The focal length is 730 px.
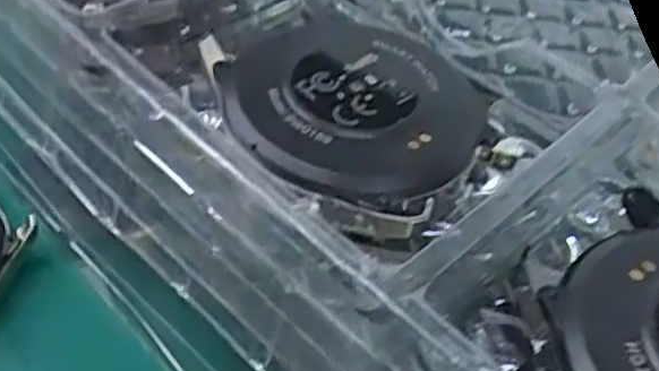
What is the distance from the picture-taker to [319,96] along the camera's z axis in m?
0.120

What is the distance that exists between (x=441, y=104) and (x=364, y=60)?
1.6 centimetres

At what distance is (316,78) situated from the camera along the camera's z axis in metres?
0.123

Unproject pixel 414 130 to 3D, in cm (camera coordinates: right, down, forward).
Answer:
(1.4, -0.9, 11.9)

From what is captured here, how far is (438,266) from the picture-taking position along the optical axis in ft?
0.349

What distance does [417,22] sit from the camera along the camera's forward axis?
157 mm

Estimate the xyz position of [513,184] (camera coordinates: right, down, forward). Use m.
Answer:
(0.030, 0.000, 0.118)

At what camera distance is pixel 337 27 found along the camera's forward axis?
13.5 cm

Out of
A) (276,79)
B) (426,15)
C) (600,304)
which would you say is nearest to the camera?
(600,304)

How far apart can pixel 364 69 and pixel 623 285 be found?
0.177 feet

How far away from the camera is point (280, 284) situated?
0.365ft

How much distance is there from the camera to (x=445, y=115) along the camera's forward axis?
12.2 cm

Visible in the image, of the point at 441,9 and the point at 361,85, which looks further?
the point at 441,9

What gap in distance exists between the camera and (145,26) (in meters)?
0.141

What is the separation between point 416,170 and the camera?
11.3 centimetres

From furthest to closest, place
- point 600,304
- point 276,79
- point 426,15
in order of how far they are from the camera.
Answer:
point 426,15
point 276,79
point 600,304

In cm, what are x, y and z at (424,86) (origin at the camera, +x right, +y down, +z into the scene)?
(1.6, -1.7, 12.6)

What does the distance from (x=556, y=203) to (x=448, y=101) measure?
0.025m

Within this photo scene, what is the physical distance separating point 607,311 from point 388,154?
0.039 metres

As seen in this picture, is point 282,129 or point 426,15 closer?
point 282,129

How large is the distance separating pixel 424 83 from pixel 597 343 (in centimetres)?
5.3

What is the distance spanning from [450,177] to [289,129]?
2.7 cm

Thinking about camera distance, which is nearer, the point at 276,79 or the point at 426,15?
the point at 276,79
